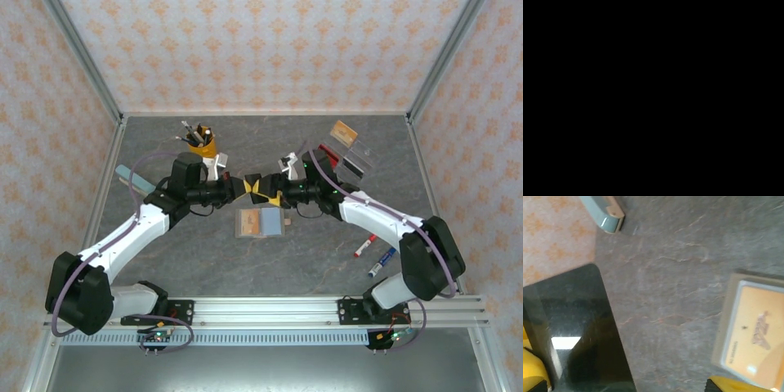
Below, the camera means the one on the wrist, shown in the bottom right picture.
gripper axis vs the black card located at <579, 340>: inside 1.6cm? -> no
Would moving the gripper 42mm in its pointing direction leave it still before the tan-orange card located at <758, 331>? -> yes
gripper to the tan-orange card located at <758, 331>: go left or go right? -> right
